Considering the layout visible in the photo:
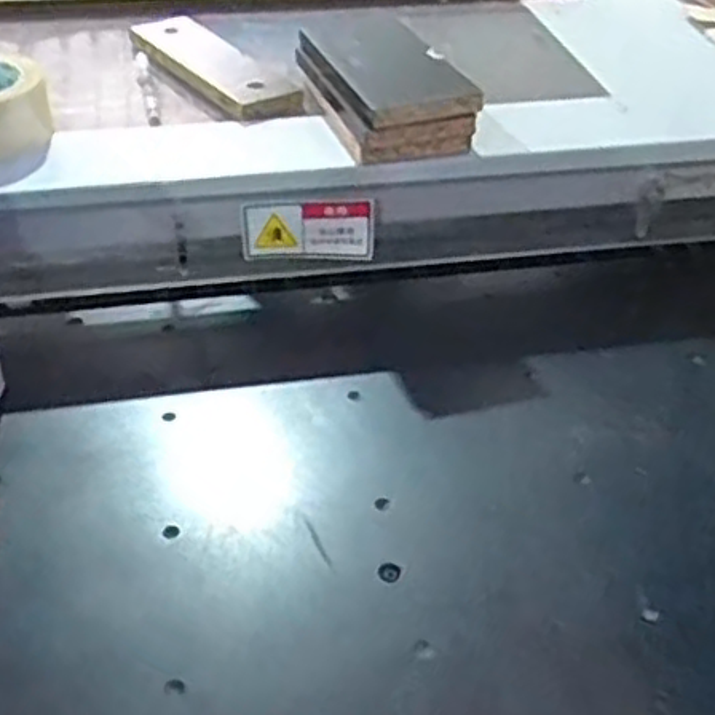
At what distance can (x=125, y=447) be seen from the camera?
61.7 centimetres

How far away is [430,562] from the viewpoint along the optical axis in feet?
1.787

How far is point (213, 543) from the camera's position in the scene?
553 millimetres

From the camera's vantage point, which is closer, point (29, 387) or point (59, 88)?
point (29, 387)

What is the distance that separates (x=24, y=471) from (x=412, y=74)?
1.418ft

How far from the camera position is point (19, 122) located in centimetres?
71.9

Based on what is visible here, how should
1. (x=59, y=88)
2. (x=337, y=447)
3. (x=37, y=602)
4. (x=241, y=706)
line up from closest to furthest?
(x=241, y=706), (x=37, y=602), (x=337, y=447), (x=59, y=88)

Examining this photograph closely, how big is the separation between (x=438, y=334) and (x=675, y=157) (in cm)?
25.9

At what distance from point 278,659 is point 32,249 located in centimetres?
36.7

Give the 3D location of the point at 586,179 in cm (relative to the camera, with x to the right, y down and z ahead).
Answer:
(19.5, -15.2, 78.0)

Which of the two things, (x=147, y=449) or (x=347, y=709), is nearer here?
(x=347, y=709)

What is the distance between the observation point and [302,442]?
0.612 m

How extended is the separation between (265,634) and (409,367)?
0.330 m

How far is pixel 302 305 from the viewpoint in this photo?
0.763 meters

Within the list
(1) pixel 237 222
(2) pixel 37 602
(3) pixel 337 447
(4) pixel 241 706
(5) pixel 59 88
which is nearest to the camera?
(4) pixel 241 706

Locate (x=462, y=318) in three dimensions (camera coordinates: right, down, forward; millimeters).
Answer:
(87, -33, 770)

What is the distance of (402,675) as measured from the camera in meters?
0.490

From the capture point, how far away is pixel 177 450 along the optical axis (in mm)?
616

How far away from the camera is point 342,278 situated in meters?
0.756

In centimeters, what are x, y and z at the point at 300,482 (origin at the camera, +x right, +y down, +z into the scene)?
(-3.6, 7.9, 58.7)

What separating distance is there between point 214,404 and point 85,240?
0.534 ft

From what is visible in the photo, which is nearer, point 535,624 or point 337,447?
point 535,624

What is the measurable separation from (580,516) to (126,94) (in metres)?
0.543
